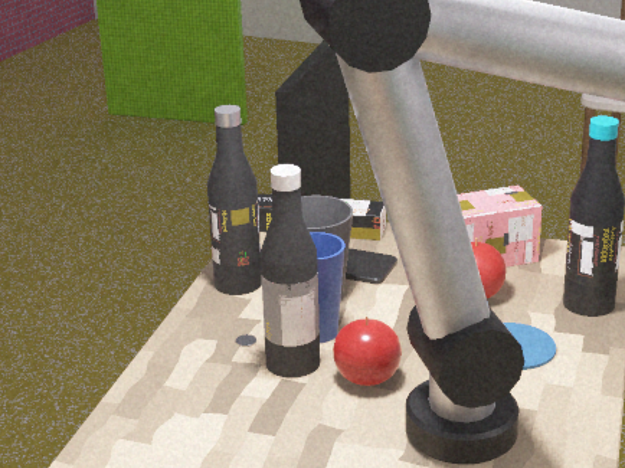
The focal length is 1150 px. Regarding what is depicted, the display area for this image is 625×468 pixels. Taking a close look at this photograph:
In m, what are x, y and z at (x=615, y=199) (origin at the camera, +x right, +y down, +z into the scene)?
(0.336, -0.038, 1.287)

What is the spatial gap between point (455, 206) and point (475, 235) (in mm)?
418

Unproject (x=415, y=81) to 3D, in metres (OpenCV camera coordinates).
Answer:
(0.085, -0.125, 0.948)

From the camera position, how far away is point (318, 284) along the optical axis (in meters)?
1.267

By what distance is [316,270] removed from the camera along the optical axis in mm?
1213

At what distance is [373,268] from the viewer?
144.8 cm

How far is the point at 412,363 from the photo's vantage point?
49.90 inches

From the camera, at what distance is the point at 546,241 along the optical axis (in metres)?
1.521

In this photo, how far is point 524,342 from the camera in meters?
1.294

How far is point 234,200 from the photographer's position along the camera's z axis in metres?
1.357

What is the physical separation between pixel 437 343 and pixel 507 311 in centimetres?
31.1

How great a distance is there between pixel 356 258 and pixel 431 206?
483 millimetres

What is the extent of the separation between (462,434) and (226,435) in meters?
0.237

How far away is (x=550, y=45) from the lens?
0.920m

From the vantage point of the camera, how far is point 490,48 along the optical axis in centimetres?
92.0

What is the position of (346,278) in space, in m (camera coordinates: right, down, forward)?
(0.042, 0.056, 1.441)
